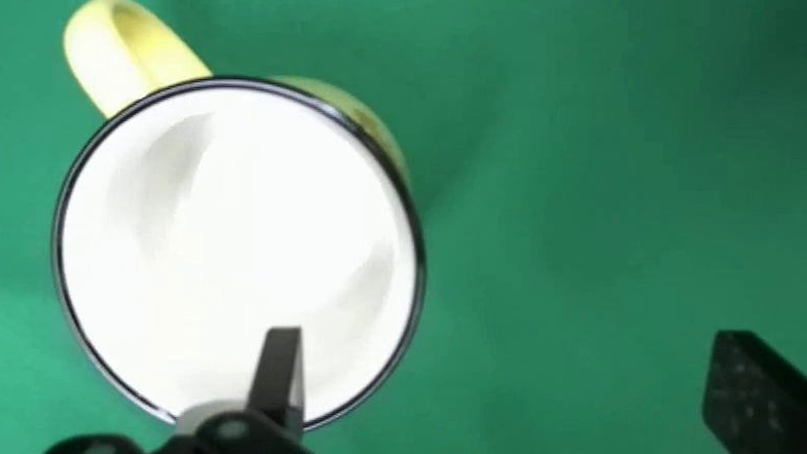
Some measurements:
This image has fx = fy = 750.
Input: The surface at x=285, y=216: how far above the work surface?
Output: 28 millimetres.
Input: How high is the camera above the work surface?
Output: 261 millimetres.
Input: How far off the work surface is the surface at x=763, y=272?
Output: 0 millimetres.
